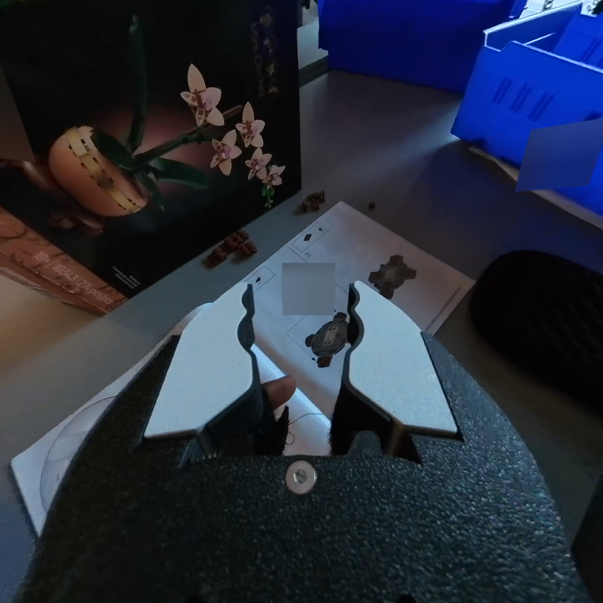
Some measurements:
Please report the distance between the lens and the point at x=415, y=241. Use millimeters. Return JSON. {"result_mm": 282}
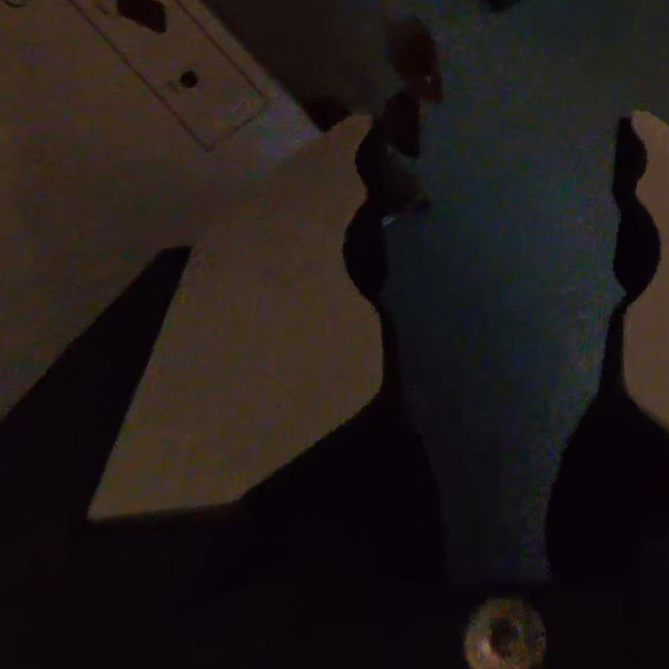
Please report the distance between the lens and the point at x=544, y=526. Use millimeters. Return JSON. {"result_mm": 161}
